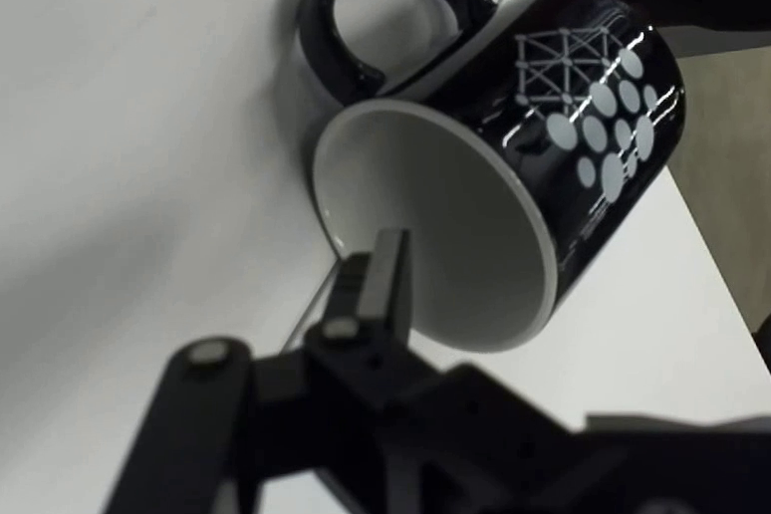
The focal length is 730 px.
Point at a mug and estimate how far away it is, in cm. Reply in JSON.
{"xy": [499, 153], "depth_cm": 17.1}
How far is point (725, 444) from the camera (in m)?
0.095
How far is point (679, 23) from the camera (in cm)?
116.7
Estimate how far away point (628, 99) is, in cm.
20.8
